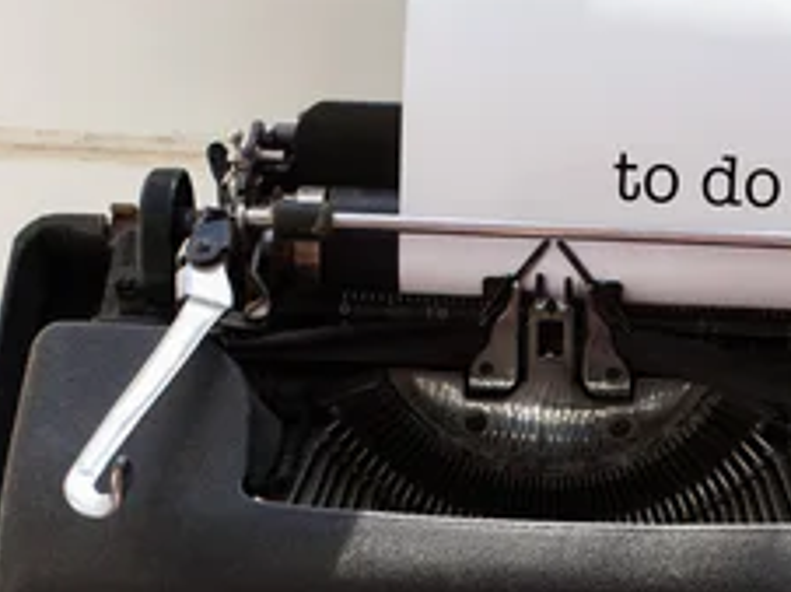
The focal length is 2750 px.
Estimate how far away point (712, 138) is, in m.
0.704
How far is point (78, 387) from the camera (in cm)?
68.1
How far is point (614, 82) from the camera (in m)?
0.704
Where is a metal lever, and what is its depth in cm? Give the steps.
Location: (159, 366)
Edge pixels: (78, 513), (229, 222)
Span in pixels = √((229 − 78)² + (513 − 222)²) = 328 px
True span ≈ 8.0 cm
Distance from the camera = focal length × true span ÷ span in pixels = 2750 × 8.0 ÷ 328 = 67.1 cm
